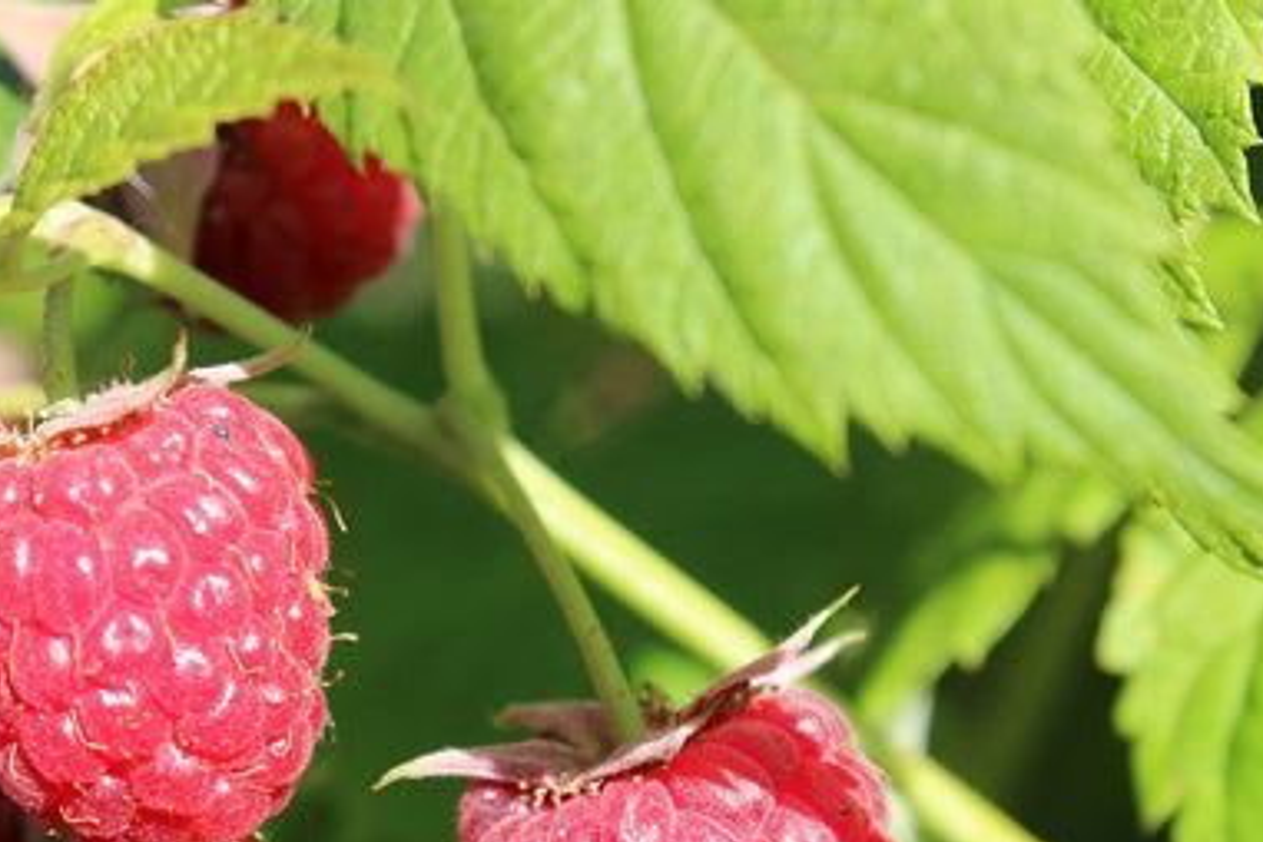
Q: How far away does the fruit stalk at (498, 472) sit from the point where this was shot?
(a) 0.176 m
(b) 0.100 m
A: (a) 0.176 m
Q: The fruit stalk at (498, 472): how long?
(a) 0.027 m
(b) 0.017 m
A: (a) 0.027 m
